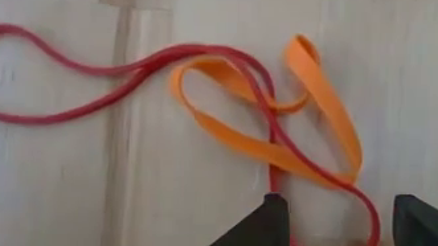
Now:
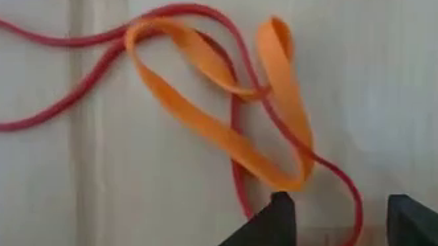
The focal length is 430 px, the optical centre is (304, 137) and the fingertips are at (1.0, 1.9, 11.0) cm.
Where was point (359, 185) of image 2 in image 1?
[376, 205]
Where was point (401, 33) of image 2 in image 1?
[417, 67]
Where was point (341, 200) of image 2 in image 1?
[356, 217]
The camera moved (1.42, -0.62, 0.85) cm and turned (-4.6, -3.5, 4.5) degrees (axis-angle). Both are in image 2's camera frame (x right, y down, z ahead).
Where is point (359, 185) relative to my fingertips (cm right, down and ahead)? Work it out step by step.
Same point in image 1: (376, 205)
Lens distortion: small
Corrected for the turn = (376, 205) rotated by (4.6, 3.5, -4.5) degrees = (406, 164)
Parallax in x = 406 - 359 = 47 px
Pixels from centre = 406 - 304 = 102 px
Depth = (focal length * move right - pixels from centre * move ahead) / parallax = (430 * 1.42 - 102 * 0.85) / 47 = (610.6 - 86.7) / 47 = 523.9 / 47 = 11.1 cm
Right of the camera = (x - centre x) * depth / focal length = (359 - 304) * 11.1 / 430 = 1.4 cm
Down from the camera = (y - centre y) * depth / focal length = (185 - 137) * 11.1 / 430 = 1.2 cm
Offset = (right, down, depth) - fingertips = (1.4, 1.2, 11.1) - (1.0, 1.9, 11.0) = (0.4, -0.7, 0.1) cm
Is that point where the fingertips would close? yes
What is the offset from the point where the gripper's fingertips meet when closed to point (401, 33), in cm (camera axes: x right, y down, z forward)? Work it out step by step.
Same point in image 1: (417, 67)
Lens distortion: small
Corrected for the turn = (417, 67) rotated by (4.6, 3.5, -4.5) degrees = (440, 19)
Parallax in x = 440 - 401 = 39 px
Pixels from centre = 440 - 304 = 136 px
Depth = (focal length * move right - pixels from centre * move ahead) / parallax = (430 * 1.42 - 136 * 0.85) / 39 = (610.6 - 115.6) / 39 = 495 / 39 = 12.7 cm
Right of the camera = (x - centre x) * depth / focal length = (401 - 304) * 12.7 / 430 = 2.9 cm
Down from the camera = (y - centre y) * depth / focal length = (33 - 137) * 12.7 / 430 = -3.1 cm
Offset = (right, down, depth) - fingertips = (2.9, -3.1, 12.7) - (1.0, 1.9, 11.0) = (1.9, -5.0, 1.7) cm
Is that point where the fingertips would close? no
